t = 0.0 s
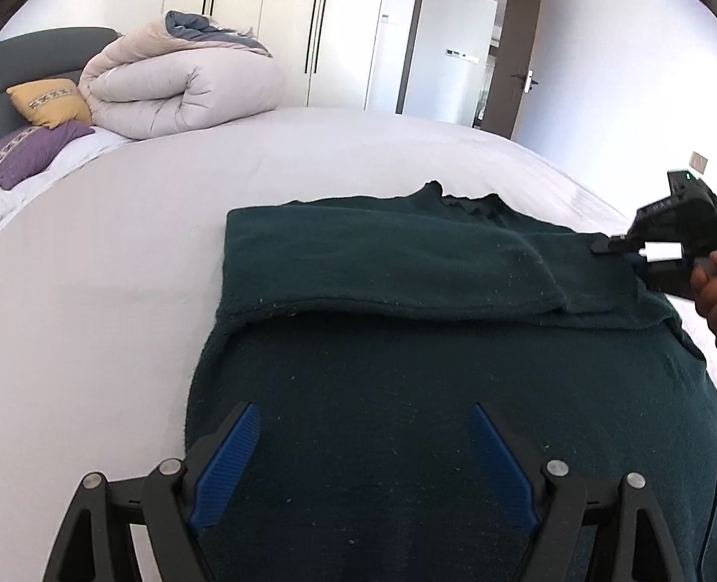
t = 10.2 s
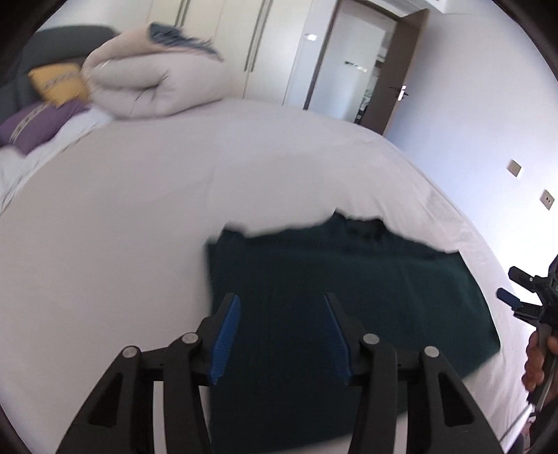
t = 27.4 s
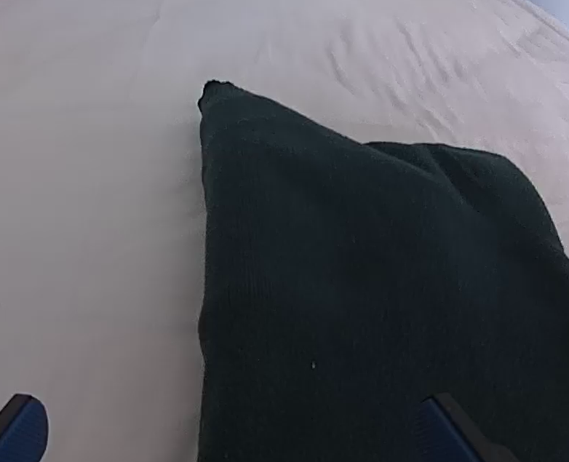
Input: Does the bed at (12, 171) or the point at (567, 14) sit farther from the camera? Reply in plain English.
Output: The point at (567, 14) is farther.
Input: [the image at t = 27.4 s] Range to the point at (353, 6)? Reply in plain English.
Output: 70.9 cm from the camera.
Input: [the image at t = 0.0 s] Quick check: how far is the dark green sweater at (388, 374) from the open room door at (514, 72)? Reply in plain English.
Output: 246.5 cm or so.
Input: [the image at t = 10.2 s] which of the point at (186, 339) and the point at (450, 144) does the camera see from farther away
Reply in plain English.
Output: Probably the point at (450, 144).
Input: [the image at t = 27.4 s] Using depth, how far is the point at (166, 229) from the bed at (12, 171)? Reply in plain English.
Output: Roughly 17.8 cm.
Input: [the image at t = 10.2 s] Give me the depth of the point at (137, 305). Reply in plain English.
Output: That's 17.7 cm.
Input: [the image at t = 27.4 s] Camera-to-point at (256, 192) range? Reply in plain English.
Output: Close to 30.4 cm.
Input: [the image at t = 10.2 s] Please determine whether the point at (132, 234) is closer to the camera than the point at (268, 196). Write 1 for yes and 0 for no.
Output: 1
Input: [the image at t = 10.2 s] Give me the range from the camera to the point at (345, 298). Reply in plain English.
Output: It's roughly 21.6 cm from the lens.
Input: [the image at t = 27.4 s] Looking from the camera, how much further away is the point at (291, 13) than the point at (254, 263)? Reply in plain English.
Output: About 40.2 cm.
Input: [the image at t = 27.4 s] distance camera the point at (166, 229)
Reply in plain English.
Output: 33.0 cm or so.
